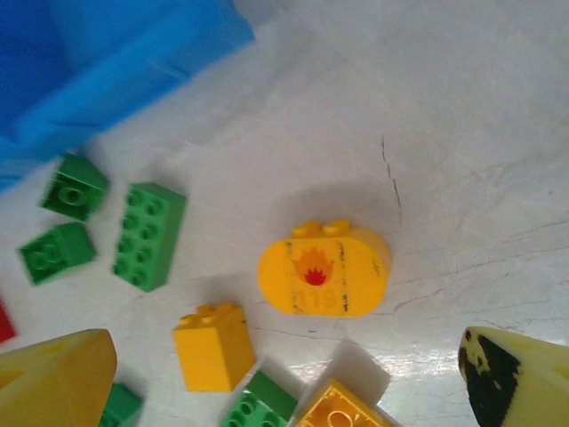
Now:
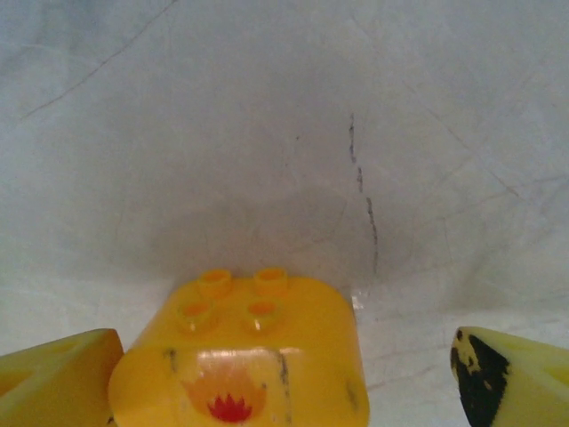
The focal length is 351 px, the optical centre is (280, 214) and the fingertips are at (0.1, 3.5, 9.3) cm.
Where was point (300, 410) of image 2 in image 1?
[350, 276]
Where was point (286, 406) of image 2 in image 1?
[343, 274]
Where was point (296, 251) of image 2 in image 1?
[355, 211]
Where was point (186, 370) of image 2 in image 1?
[294, 253]
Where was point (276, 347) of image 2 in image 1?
[339, 239]
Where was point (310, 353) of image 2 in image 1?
[356, 242]
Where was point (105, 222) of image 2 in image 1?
[255, 197]
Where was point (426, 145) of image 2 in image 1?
[423, 150]
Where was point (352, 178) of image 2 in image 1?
[384, 169]
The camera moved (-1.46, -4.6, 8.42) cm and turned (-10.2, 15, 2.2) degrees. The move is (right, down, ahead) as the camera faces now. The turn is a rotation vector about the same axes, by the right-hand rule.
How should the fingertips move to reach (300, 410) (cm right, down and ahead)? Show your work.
Match in image 1: (350, 276)
Lens distortion: small
Corrected for the turn = (350, 276) rotated by (10.2, -15, -2.2) degrees = (258, 211)
Shift in y = 211 - 410 = -199 px
Pixels from centre = 211 - 214 = -3 px
Depth = (focal length · move down - pixels from centre · move ahead) / shift = (351 · (-4.6) - (-3) · 8.42) / (-199) = (-1614.6 - (-25.26)) / (-199) = -1589.34 / (-199) = 8.0 cm
Right of the camera = (x - centre x) · depth / focal length = (300 - 280) · 8.0 / 351 = 0.5 cm
Down from the camera = (y - centre y) · depth / focal length = (410 - 214) · 8.0 / 351 = 4.5 cm
From the fingertips = (right, down, depth) - fingertips = (0.5, 4.5, 8.0) - (0.1, 3.5, 9.3) = (0.4, 1.0, -1.3) cm
Is that point where the fingertips would close? yes
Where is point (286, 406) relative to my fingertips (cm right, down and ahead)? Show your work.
Match in image 1: (343, 274)
Lens distortion: small
Corrected for the turn = (343, 274) rotated by (10.2, -15, -2.2) degrees = (251, 210)
Shift in y = 210 - 406 = -196 px
Pixels from centre = 210 - 214 = -4 px
Depth = (focal length · move down - pixels from centre · move ahead) / shift = (351 · (-4.6) - (-4) · 8.42) / (-196) = (-1614.6 - (-33.68)) / (-196) = -1580.92 / (-196) = 8.1 cm
Right of the camera = (x - centre x) · depth / focal length = (286 - 280) · 8.1 / 351 = 0.1 cm
Down from the camera = (y - centre y) · depth / focal length = (406 - 214) · 8.1 / 351 = 4.4 cm
From the fingertips = (right, down, depth) - fingertips = (0.1, 4.4, 8.1) - (0.1, 3.5, 9.3) = (0.0, 0.9, -1.2) cm
Is that point where the fingertips would close? yes
